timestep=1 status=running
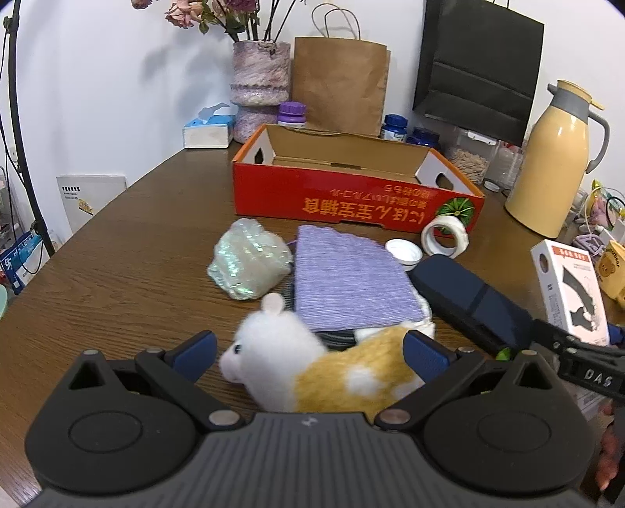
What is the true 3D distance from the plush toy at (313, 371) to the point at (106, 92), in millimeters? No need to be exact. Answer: 989 mm
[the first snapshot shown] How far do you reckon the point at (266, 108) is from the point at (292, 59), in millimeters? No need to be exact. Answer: 150 mm
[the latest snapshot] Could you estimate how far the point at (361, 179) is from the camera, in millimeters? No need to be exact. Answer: 323 mm
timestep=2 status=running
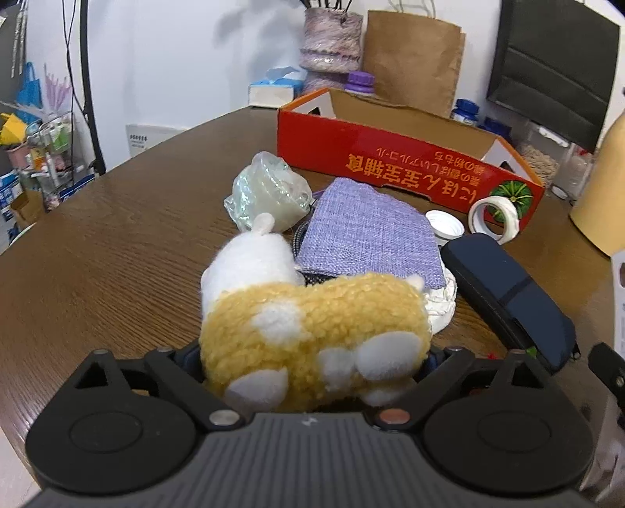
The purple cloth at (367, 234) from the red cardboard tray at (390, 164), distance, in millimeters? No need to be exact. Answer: 136 mm
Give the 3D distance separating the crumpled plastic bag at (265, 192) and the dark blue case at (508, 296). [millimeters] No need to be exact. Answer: 195 mm
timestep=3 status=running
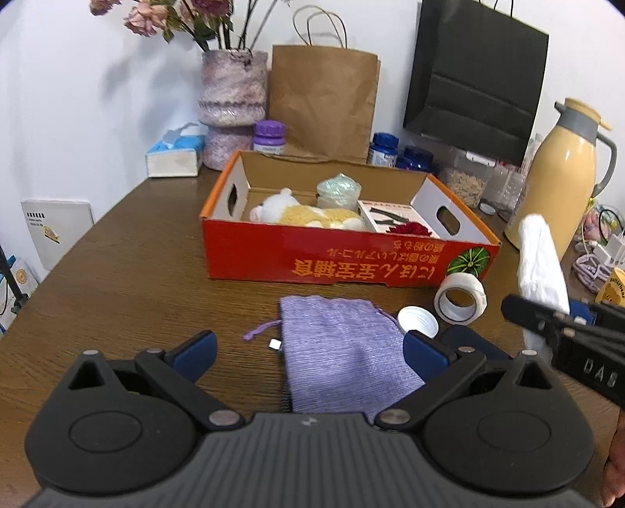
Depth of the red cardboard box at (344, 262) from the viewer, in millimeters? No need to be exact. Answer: 283 mm
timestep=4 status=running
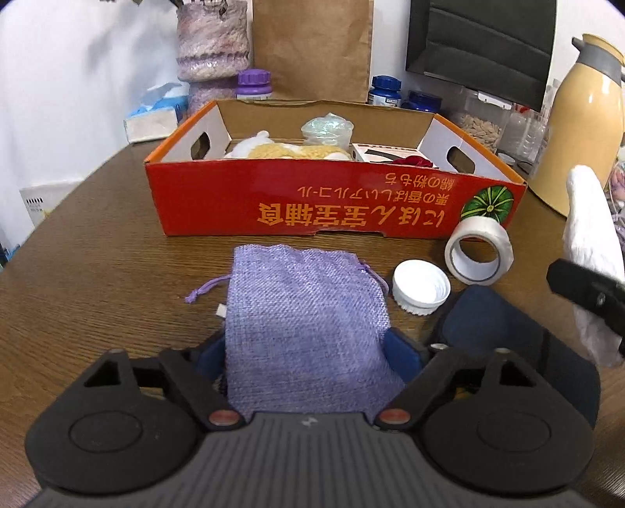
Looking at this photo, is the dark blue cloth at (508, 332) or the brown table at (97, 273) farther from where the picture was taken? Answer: The brown table
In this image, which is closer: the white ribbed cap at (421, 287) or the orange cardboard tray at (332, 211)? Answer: The white ribbed cap
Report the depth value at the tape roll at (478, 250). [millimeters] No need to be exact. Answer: 244 mm
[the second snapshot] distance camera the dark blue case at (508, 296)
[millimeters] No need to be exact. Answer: 177 mm
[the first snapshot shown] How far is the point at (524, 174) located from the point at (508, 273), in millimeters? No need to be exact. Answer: 264 mm
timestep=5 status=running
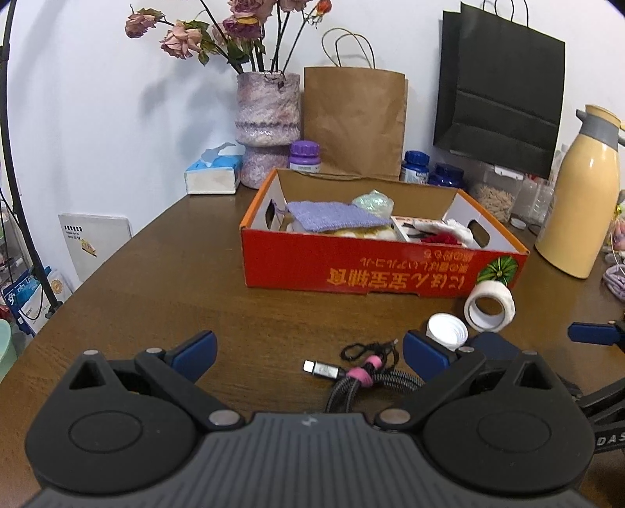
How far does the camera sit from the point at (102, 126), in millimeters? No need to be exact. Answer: 637 mm
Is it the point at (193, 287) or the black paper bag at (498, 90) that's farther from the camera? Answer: The black paper bag at (498, 90)
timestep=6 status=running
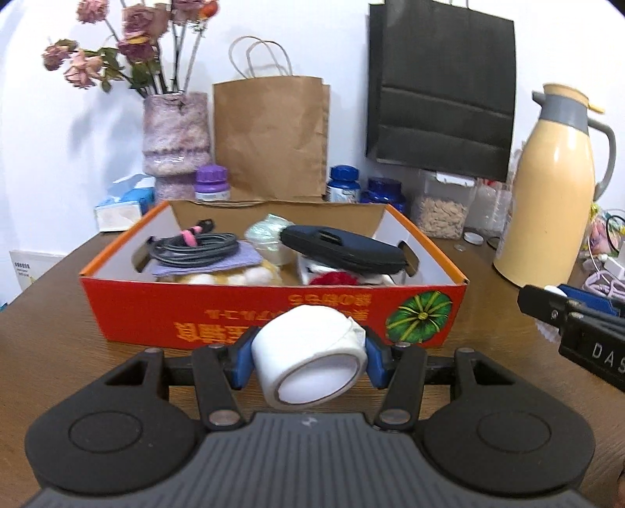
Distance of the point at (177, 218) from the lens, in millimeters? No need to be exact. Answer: 397 mm
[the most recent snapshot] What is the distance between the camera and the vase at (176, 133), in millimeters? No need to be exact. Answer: 419 mm
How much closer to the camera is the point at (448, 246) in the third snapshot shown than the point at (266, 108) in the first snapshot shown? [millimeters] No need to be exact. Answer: 279 mm
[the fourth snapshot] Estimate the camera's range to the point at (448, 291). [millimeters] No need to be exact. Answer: 182 mm
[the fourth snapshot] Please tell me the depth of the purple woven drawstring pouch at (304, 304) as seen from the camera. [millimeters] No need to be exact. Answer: 152 mm
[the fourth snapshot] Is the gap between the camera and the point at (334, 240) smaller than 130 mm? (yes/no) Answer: No
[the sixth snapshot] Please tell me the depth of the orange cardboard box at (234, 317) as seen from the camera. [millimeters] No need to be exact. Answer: 210 mm
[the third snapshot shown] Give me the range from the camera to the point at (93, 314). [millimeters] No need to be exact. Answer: 222 mm
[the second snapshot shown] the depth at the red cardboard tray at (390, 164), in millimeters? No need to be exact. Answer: 302 mm
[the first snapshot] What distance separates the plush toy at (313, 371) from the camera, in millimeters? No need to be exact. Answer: 145 mm
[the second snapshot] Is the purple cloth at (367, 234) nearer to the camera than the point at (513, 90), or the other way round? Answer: The purple cloth at (367, 234)
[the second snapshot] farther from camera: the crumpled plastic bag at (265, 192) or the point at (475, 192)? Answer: The point at (475, 192)
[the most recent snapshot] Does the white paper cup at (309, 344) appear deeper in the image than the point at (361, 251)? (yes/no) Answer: No
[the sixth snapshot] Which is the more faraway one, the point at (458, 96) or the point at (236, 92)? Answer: The point at (236, 92)
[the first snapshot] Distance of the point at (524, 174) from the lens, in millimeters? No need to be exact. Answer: 439 mm
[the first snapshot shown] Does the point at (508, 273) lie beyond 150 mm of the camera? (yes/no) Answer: Yes
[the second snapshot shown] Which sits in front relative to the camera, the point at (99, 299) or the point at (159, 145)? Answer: The point at (99, 299)
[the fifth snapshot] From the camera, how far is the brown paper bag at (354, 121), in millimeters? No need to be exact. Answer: 518 mm
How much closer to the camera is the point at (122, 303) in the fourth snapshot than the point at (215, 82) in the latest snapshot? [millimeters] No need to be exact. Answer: 304 mm
